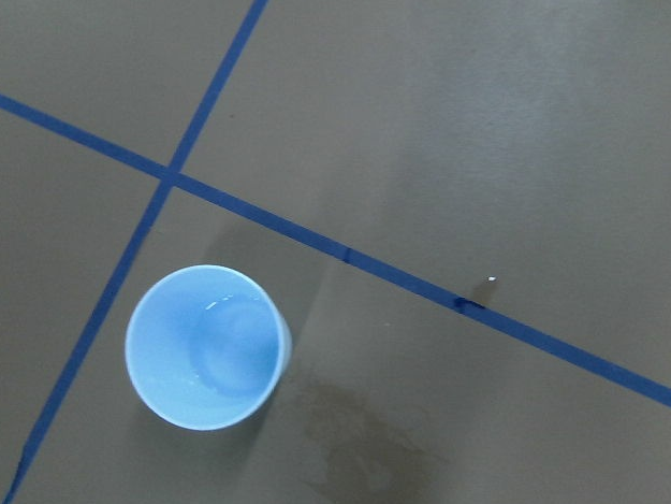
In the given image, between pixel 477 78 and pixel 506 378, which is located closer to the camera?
pixel 506 378

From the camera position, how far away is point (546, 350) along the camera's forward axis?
11.84 inches

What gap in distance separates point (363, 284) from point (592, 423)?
15.8 cm

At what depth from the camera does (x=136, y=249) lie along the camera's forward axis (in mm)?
336

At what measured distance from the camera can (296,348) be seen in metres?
0.316

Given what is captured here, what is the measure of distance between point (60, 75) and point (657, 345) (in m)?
0.441

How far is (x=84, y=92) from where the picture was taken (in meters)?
0.358

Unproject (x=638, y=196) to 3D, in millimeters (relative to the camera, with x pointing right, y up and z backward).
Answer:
(190, 35, -310)

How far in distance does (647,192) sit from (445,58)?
15.6 centimetres

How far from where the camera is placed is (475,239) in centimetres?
31.5

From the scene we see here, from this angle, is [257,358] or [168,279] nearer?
[168,279]

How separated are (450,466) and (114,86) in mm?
342

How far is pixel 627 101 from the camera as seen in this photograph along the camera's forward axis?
0.320 meters

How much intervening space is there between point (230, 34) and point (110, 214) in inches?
6.03

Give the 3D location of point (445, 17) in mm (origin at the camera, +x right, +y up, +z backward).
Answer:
(76, 162, -341)

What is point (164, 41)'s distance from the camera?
1.177 feet

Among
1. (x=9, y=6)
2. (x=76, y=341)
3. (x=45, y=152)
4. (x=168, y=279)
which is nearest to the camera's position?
(x=168, y=279)

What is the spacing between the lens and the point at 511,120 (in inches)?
12.80

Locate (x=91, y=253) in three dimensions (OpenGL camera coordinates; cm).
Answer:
(-16.6, -0.1, -33.8)

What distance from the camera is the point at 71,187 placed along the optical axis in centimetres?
34.7

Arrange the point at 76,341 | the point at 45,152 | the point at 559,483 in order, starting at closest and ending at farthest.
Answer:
the point at 559,483 < the point at 76,341 < the point at 45,152

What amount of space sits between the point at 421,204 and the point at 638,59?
0.173 meters

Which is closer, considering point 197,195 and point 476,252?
point 476,252
